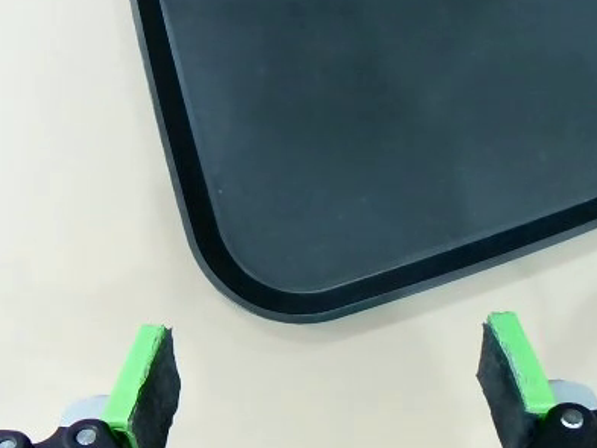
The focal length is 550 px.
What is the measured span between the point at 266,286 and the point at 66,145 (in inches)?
5.60

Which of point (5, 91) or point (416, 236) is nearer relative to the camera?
point (416, 236)

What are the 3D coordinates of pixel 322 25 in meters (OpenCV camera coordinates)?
(0.012, -0.105, 0.279)

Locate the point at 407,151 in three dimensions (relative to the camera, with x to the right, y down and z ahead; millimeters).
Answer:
(54, -36, 268)

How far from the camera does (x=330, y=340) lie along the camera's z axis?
0.270 meters

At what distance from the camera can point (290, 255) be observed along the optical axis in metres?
0.272

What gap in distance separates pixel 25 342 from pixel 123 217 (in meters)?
0.098

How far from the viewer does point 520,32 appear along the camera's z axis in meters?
0.266

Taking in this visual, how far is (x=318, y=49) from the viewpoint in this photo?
0.913ft

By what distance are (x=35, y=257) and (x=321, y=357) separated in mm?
170

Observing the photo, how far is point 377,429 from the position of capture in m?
0.264

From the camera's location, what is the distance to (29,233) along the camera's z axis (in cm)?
29.5

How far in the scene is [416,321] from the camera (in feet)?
0.872

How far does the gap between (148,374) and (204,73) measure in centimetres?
20.3

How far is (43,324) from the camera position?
0.289 m

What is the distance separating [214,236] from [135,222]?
0.157ft

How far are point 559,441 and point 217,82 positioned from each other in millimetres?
244

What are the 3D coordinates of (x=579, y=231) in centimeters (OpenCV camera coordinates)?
(13.7, 0.6, 24.5)

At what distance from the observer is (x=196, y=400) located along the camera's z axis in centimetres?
27.6

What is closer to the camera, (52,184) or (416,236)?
(416,236)
